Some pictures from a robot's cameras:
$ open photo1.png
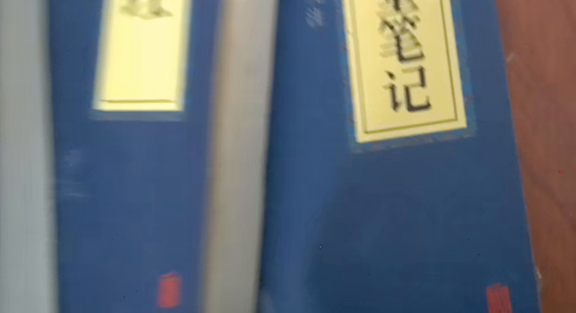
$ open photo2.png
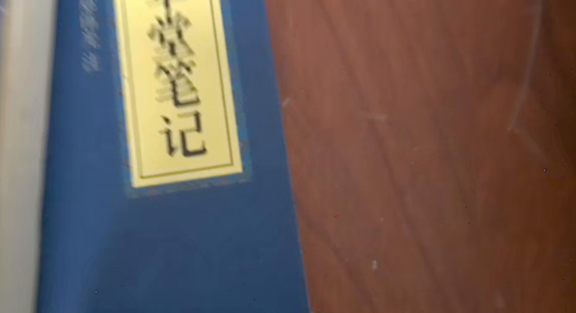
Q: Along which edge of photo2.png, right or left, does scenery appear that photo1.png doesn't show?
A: right
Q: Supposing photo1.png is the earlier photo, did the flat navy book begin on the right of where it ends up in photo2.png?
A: yes
